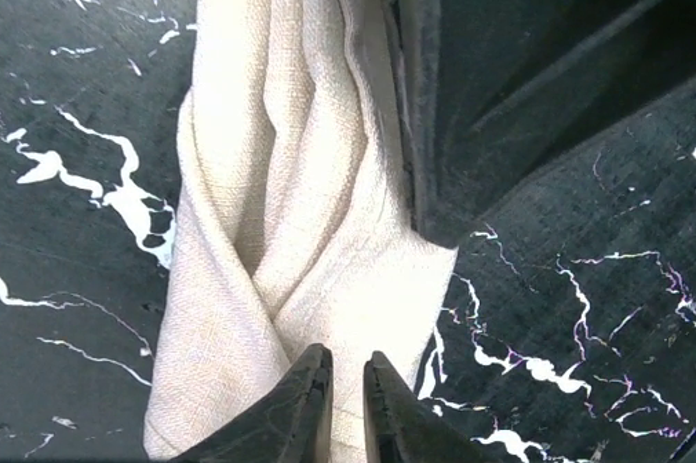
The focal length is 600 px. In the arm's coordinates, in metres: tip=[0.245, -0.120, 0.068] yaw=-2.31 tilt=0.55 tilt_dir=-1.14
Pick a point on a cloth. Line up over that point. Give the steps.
Cloth: pixel (306, 268)
Where the gripper would land: (328, 322)
Offset right in the image ≈ -0.006 m
Offset up in the image ≈ 0.017 m
Image right, in the arm's axes = (cos(yaw), sin(yaw)) = (cos(-2.31), sin(-2.31)) = (-0.674, -0.739)
Image up, in the arm's axes = (-sin(yaw), cos(yaw)) = (0.739, -0.674)
Move = offset right × image right + offset up × image up = -0.006 × (-0.674, -0.739) + 0.017 × (0.739, -0.674) = (0.017, -0.007) m
New position = tip + move = (0.245, -0.120) + (0.017, -0.007) = (0.262, -0.127) m
Distance to move = √(0.017² + (-0.007)²) = 0.018 m
Lined up before moving (within 0.02 m)? 0.018 < 0.02, so yes
